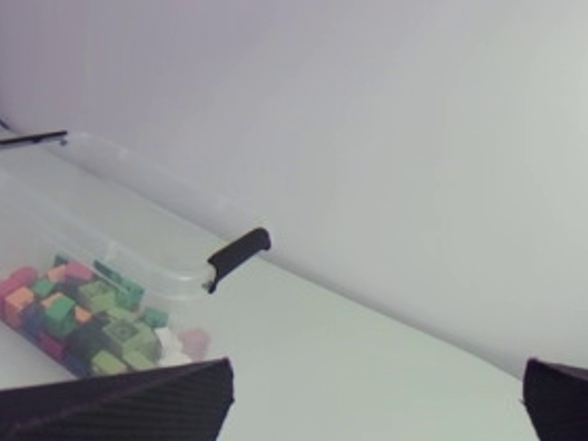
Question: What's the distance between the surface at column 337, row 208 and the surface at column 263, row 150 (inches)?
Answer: 6.3

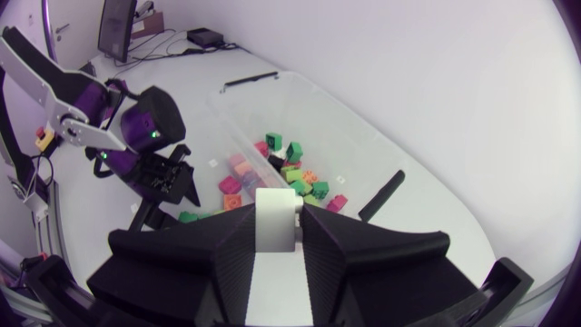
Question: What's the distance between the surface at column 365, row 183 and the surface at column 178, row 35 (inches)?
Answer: 51.9

